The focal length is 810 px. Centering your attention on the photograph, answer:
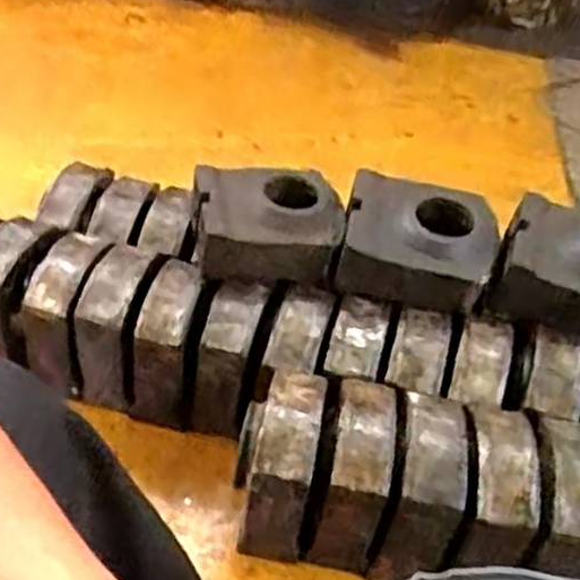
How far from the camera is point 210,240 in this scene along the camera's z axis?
1051mm

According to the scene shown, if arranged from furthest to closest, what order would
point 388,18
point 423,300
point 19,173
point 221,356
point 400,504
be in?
point 388,18 > point 19,173 > point 423,300 > point 221,356 > point 400,504

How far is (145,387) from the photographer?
1060mm

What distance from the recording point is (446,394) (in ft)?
3.26

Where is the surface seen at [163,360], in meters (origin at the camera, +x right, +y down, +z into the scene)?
(-0.162, 0.091, 1.017)

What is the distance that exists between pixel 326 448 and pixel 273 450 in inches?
2.50

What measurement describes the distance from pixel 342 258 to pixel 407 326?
130mm

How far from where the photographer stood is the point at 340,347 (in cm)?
100.8

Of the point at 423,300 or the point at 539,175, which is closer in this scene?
the point at 423,300

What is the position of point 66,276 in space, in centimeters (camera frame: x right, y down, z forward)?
(-29.4, -1.6, 104.5)

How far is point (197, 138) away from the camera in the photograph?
165.4cm

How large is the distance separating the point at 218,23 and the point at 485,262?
4.127 ft

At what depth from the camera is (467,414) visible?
3.087ft

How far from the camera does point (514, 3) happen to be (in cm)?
232.2

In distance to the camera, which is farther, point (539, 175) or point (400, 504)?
point (539, 175)

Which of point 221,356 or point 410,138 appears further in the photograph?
point 410,138

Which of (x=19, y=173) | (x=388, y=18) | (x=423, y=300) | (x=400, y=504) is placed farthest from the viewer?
(x=388, y=18)

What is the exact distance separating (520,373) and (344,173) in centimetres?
85.2

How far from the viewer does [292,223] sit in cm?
106.1

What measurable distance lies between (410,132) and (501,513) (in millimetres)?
1132

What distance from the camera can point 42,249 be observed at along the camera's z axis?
3.581 ft

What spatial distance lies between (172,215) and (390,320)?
352 millimetres

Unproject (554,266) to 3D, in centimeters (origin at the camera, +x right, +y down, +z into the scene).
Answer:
(32.1, -2.2, 107.1)
